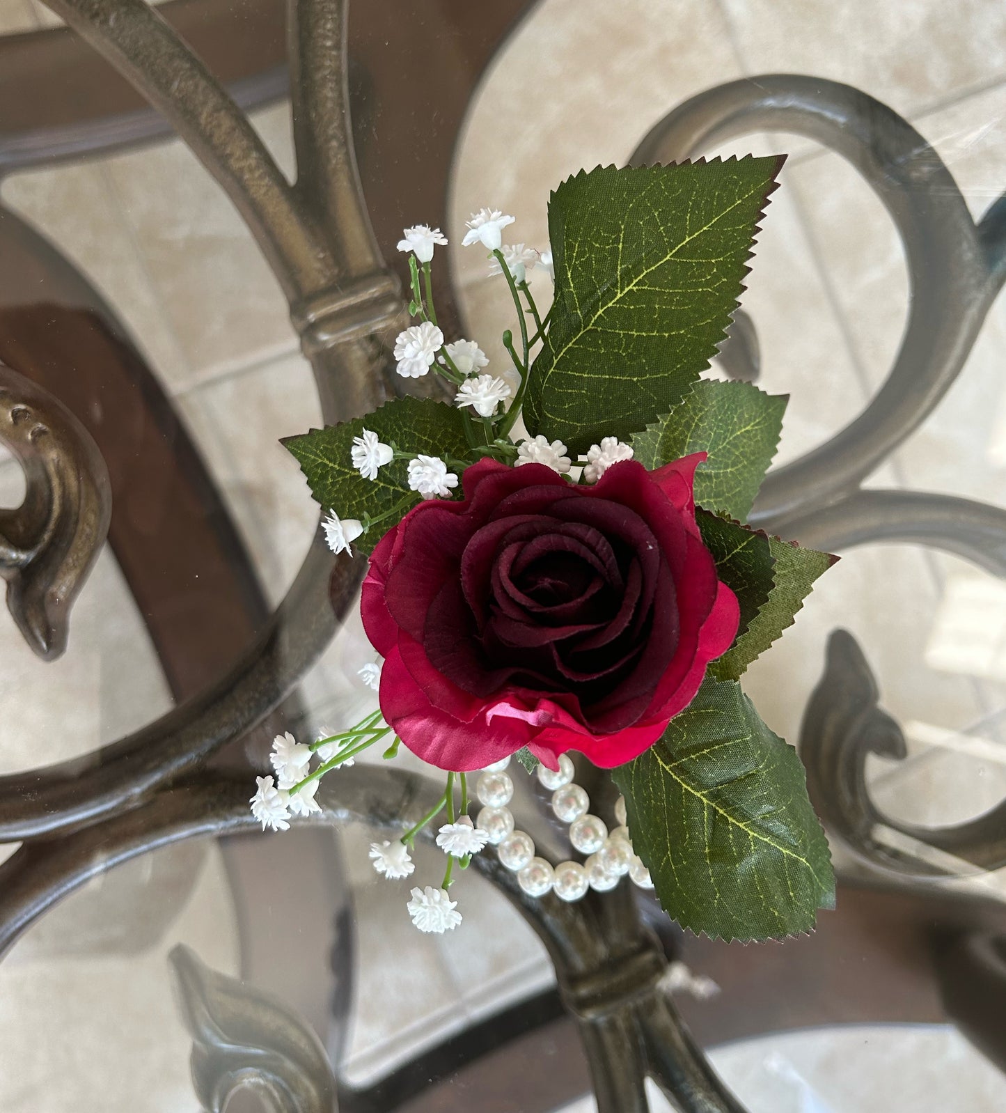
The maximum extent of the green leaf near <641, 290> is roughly 3 inches.
